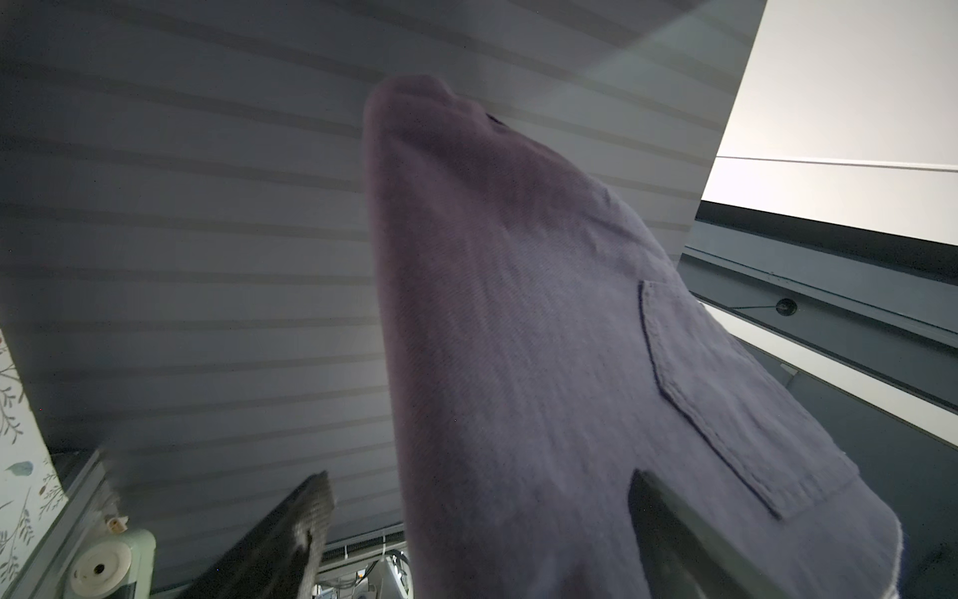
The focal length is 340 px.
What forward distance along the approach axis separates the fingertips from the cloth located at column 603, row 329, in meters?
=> 0.08 metres
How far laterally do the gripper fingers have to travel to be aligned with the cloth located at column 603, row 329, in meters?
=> right 0.07 metres
